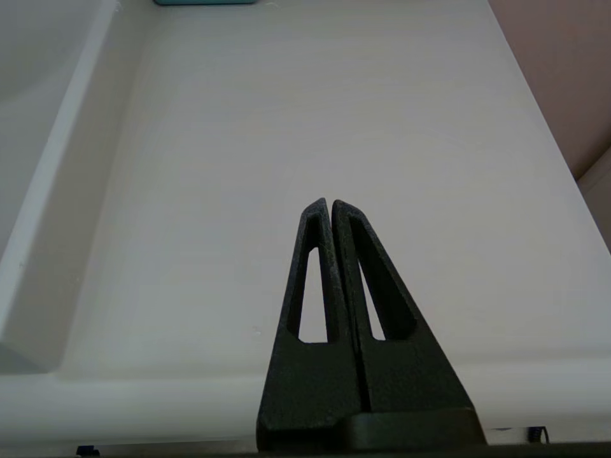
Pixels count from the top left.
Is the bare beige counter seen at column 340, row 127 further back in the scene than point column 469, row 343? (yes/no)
yes
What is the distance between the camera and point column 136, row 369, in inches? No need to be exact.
Somewhere near 10 in.
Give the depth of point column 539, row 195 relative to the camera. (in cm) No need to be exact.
About 32 cm from the camera.
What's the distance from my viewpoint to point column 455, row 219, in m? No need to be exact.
Somewhere near 0.31 m.
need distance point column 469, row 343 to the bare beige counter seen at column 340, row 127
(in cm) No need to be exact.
Straight line: 20 cm.
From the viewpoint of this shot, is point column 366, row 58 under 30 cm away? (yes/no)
no
